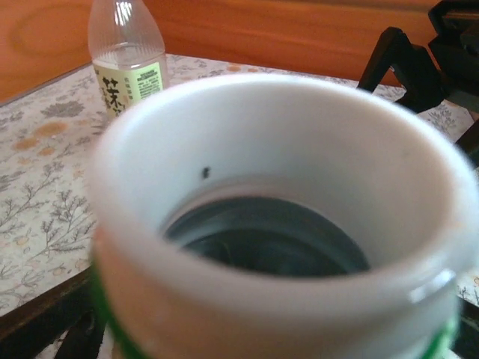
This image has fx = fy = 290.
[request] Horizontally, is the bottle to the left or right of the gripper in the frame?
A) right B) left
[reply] B
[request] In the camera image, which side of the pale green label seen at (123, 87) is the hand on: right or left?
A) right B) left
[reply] A
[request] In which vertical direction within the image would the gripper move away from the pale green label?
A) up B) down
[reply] B
